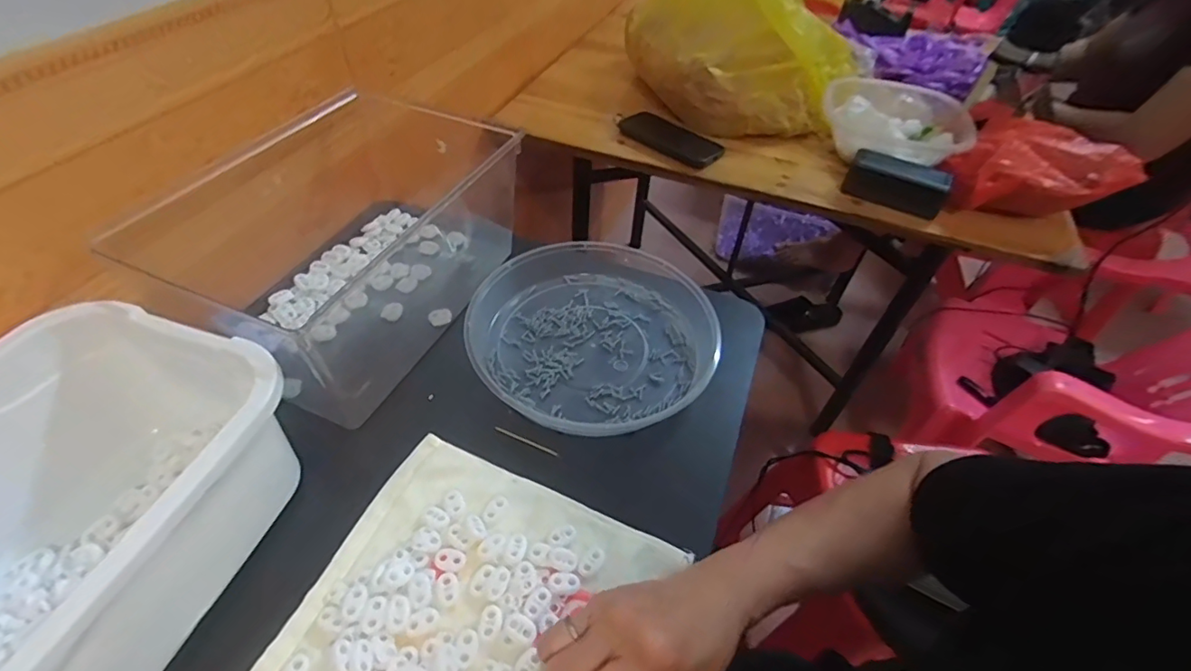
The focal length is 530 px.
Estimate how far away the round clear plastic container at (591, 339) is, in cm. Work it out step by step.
Endpoints: (464, 339), (722, 339)
Real size ≈ 25.0 cm
Size in pixels = 722 − 464 = 258 px
Depth = focal length × real size ÷ size in pixels = 530 × 25.0 ÷ 258 = 51.4 cm
